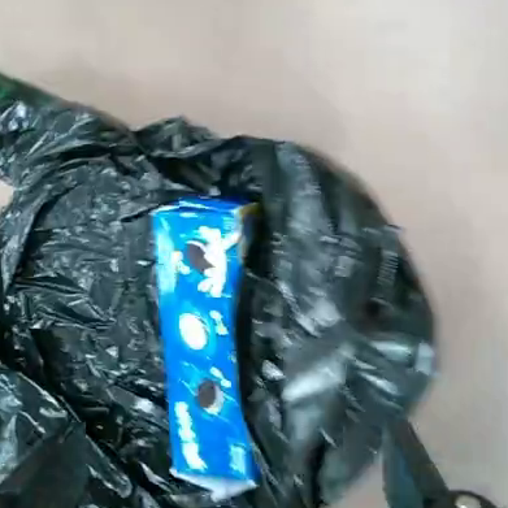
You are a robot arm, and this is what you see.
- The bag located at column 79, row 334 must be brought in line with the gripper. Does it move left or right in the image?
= right
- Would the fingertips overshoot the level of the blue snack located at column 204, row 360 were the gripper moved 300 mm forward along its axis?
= Yes
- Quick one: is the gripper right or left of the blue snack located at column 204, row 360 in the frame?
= right
